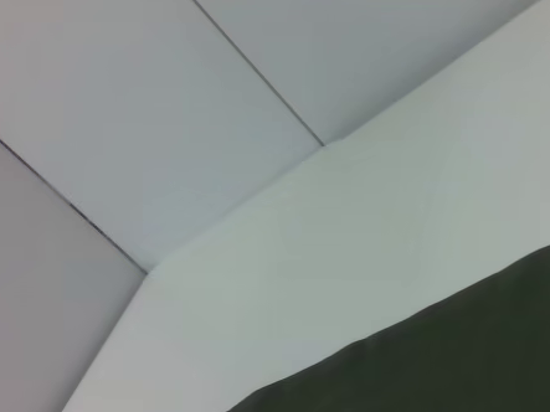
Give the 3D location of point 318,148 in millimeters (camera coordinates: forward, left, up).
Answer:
(1003, -58, 77)

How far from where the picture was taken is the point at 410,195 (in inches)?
27.03

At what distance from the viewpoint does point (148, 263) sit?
3.965ft

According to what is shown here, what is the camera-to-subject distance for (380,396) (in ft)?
1.564

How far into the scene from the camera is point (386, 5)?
86.4cm

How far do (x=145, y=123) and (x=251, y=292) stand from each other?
0.351 meters

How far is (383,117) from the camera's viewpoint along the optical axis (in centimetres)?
91.8

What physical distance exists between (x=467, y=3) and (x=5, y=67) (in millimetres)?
617

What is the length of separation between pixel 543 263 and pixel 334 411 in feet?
0.557

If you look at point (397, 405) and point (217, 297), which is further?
point (217, 297)

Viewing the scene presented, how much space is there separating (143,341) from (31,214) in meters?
0.285

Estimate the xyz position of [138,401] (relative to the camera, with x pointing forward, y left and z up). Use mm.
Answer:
(818, 148, -213)

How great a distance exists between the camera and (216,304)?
0.862m

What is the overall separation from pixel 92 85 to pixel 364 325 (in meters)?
0.619

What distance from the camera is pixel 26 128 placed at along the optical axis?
3.642 ft

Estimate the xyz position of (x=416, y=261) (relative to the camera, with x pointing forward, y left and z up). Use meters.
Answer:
(0.580, -0.110, -0.043)

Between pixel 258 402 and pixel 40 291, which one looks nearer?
pixel 258 402

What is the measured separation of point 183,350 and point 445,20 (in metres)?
0.473

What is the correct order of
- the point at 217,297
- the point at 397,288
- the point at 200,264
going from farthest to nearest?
the point at 200,264 > the point at 217,297 > the point at 397,288

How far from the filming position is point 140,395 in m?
0.829

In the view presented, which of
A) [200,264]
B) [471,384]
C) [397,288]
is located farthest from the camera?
[200,264]

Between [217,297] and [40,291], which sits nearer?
[217,297]

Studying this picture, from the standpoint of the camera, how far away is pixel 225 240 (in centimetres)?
103.4
